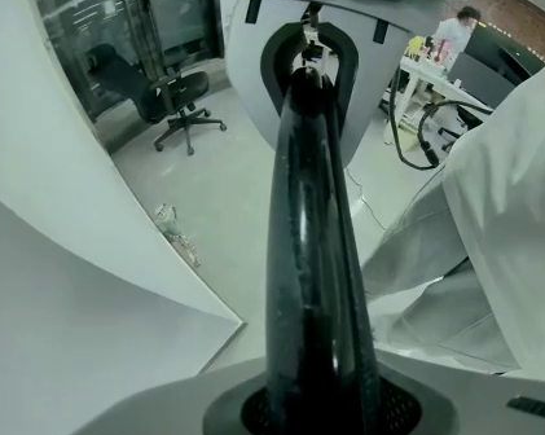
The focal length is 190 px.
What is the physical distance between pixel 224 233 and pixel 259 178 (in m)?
0.504

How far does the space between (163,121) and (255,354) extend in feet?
8.104

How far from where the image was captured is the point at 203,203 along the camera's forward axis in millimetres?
1431

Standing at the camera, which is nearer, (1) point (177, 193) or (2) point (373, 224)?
(2) point (373, 224)

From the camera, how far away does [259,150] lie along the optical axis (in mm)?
1696

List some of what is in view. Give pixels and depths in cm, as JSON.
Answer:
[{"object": "black office chair", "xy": [172, 99], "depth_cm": 143.9}]

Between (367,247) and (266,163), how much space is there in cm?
100.6

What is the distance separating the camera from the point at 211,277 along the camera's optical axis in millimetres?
1116

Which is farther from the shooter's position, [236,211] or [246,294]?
[236,211]

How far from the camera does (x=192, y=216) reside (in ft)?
4.526

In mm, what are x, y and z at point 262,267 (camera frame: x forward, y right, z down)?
(1122, -66, 284)

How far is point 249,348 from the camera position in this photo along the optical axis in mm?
876

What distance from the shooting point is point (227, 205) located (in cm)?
139.6

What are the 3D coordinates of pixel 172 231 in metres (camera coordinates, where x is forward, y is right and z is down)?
(1.247, -0.634, 0.069)

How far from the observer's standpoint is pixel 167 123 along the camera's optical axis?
2106mm

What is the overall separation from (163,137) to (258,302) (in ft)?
5.636

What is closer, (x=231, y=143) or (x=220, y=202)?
(x=220, y=202)

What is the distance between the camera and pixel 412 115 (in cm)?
148.4
